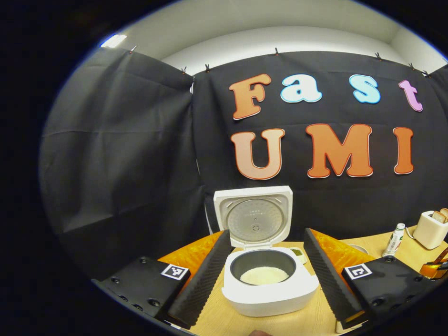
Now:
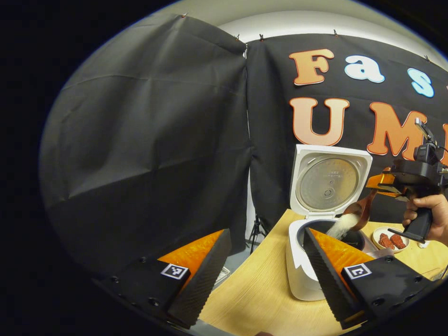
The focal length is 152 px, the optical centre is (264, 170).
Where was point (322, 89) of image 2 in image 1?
[259, 120]
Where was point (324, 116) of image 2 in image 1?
[263, 148]
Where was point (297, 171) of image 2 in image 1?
[219, 214]
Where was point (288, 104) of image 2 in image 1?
[230, 140]
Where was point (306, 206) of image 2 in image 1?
[240, 240]
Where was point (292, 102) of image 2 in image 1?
[233, 138]
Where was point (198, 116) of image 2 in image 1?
[146, 164]
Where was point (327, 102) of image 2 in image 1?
[263, 134]
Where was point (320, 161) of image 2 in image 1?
[237, 204]
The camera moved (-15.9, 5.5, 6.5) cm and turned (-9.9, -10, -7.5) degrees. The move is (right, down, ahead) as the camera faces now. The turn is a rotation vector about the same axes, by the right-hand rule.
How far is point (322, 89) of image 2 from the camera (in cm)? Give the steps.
Match in image 1: (259, 120)
Lens distortion: too large to triangulate
Depth by eye ≈ 67.8 cm
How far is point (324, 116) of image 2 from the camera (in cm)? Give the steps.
Match in image 1: (263, 148)
Lens distortion: too large to triangulate
Depth by eye ≈ 71.5 cm
